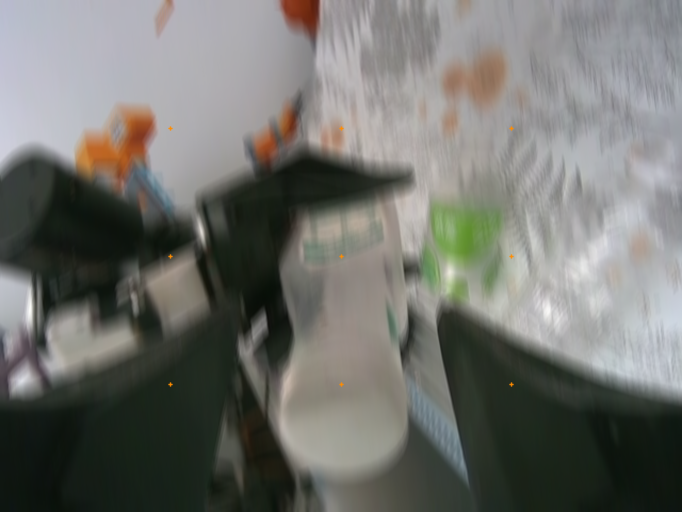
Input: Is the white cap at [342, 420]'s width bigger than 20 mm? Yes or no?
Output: yes
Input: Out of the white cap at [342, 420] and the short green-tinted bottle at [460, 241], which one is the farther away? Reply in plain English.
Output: That's the short green-tinted bottle.
